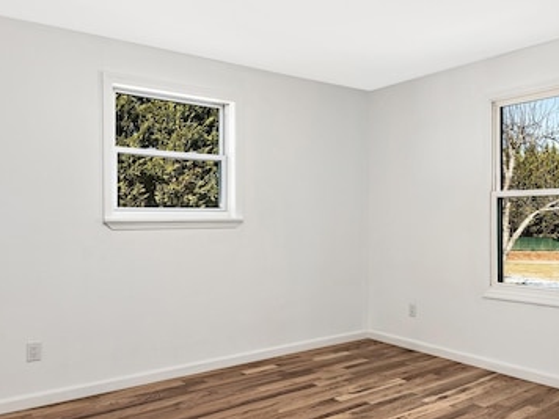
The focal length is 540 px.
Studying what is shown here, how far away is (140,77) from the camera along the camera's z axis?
415 cm

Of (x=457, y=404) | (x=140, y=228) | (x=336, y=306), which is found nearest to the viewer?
(x=457, y=404)

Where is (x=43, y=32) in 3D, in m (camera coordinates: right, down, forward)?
(-1.51, -1.15, 3.81)

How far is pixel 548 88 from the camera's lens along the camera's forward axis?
12.4 ft

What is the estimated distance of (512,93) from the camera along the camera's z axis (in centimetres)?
404

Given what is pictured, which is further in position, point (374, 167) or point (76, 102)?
point (374, 167)

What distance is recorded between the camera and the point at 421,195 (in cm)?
481

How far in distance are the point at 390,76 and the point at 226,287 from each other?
2.37m

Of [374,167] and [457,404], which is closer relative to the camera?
[457,404]

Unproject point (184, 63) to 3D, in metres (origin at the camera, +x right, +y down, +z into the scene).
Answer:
(-0.72, -1.13, 4.38)

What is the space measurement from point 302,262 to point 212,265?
0.90m

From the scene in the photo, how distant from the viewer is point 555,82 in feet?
12.2

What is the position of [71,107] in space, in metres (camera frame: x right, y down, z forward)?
(-1.38, -0.68, 3.90)

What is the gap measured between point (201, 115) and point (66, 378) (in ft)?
7.28

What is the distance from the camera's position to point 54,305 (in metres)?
3.78

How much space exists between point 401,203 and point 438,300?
0.99 m

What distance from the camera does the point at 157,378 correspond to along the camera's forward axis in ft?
13.6

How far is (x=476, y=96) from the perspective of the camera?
433 cm

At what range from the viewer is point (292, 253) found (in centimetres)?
491

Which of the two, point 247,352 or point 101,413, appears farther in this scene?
point 247,352

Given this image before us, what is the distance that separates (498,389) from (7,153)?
3627 millimetres

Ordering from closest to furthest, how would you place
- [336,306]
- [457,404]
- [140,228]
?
[457,404] < [140,228] < [336,306]

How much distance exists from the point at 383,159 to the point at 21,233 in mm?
3146
